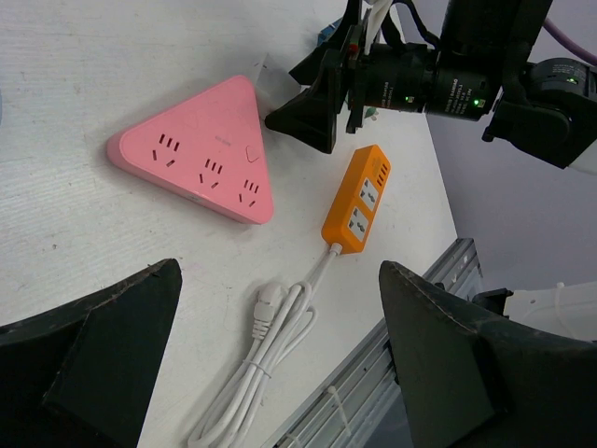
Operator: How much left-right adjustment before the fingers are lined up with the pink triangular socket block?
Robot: That's 2.8 in to the left.
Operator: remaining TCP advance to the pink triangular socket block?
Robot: Estimated 6.2 in.
